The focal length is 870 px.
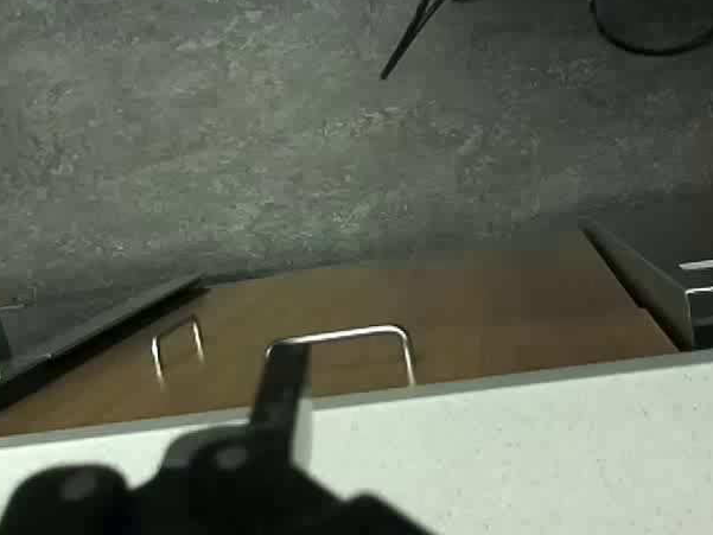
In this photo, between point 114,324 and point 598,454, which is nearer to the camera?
point 598,454

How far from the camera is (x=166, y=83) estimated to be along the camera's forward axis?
1463 millimetres

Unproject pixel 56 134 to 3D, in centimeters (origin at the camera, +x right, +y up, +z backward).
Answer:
(-52.2, 23.2, -152.2)

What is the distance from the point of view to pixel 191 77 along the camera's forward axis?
145.3cm

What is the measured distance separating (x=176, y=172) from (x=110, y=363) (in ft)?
2.135

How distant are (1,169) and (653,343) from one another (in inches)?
51.72

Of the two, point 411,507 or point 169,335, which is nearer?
point 411,507

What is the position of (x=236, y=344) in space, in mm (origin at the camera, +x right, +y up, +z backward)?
(-116, -74, -843)

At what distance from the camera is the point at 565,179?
4.479 ft

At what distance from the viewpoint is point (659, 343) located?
554 millimetres

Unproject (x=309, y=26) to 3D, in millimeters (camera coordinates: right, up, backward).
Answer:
(-76, 389, -1400)

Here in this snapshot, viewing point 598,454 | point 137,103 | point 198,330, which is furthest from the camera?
point 137,103

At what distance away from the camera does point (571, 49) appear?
132.8 centimetres

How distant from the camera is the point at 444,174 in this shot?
1.402m

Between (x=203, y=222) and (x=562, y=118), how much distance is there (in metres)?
0.622

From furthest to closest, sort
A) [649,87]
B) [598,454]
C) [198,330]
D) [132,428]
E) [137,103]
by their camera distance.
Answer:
1. [137,103]
2. [649,87]
3. [198,330]
4. [132,428]
5. [598,454]

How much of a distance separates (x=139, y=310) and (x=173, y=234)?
0.442m

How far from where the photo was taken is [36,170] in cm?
154.4

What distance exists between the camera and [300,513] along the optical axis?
0.099m

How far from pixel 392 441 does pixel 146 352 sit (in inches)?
18.16

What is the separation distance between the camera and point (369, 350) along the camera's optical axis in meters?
0.657

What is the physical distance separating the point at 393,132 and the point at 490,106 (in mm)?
161

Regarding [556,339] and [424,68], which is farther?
[424,68]
